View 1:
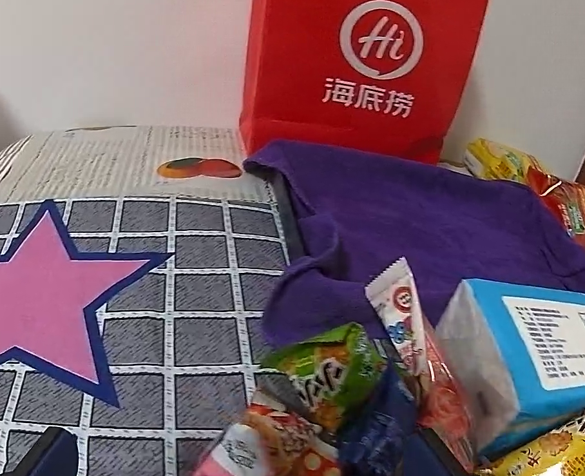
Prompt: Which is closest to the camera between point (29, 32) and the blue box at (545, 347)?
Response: The blue box at (545, 347)

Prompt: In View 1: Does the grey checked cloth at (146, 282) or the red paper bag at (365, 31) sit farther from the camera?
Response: The red paper bag

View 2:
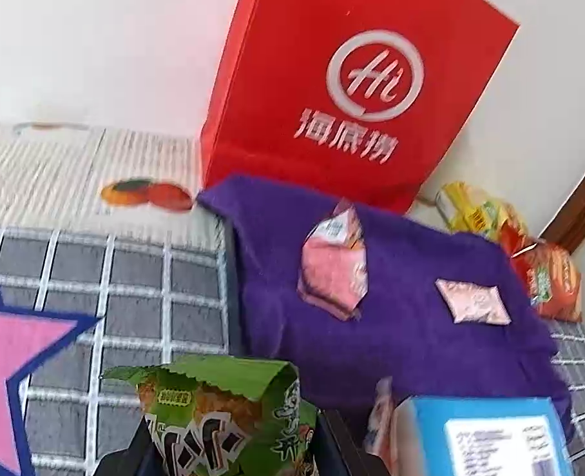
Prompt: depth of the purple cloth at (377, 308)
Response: 0.323 m

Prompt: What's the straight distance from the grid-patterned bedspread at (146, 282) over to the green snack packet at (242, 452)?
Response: 0.194 m

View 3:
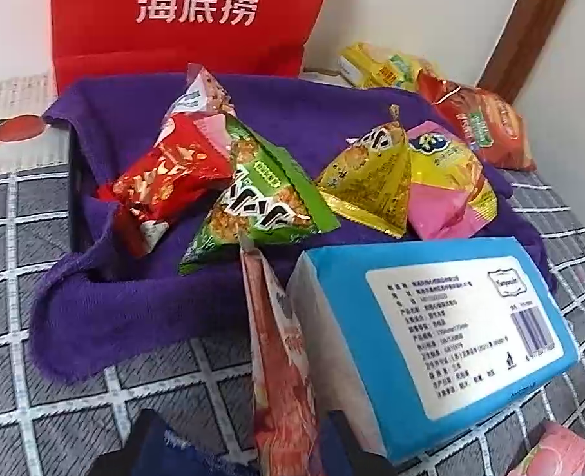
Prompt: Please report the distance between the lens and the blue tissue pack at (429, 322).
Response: 0.149 m

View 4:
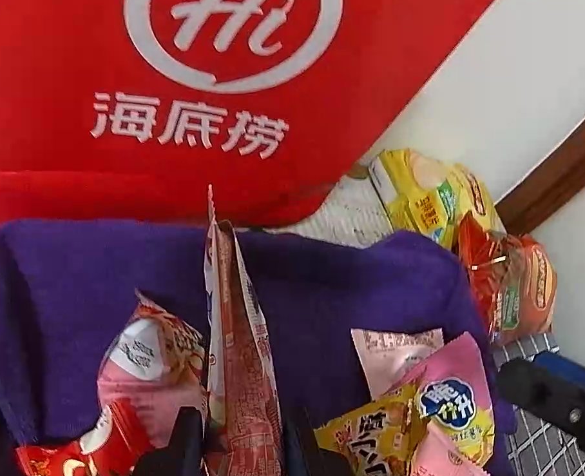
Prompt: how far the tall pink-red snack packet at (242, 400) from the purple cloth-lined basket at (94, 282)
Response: 0.122 m

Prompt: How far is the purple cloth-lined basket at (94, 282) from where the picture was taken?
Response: 0.184 m

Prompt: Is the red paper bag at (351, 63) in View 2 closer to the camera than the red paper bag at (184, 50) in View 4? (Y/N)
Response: N

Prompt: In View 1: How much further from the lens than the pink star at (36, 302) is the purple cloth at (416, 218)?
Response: 0.165 m

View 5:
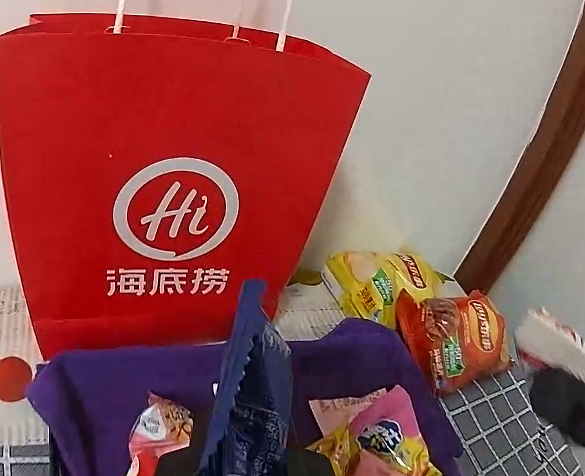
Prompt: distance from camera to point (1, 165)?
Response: 0.181 m

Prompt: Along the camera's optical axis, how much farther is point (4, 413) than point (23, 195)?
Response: 0.033 m

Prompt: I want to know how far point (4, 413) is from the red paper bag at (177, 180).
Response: 0.232 m

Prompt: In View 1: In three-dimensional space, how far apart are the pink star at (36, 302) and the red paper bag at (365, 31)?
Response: 0.354 m

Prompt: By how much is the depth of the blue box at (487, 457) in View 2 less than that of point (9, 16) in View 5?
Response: 0.029 m

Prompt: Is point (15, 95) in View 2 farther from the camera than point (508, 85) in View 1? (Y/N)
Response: N

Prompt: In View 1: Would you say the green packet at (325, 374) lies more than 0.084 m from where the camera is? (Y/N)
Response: Y

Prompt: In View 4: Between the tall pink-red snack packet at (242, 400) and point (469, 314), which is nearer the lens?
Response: The tall pink-red snack packet at (242, 400)

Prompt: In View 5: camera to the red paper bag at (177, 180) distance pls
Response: 0.238 m

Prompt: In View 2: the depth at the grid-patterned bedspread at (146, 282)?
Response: 0.254 m

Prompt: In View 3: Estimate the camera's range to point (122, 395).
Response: 0.146 m

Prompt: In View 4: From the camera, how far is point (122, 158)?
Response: 0.186 m

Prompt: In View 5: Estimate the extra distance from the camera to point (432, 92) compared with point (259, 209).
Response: 0.158 m

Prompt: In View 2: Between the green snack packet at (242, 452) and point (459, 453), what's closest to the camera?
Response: The green snack packet at (242, 452)

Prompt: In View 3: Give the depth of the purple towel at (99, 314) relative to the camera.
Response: 0.139 m

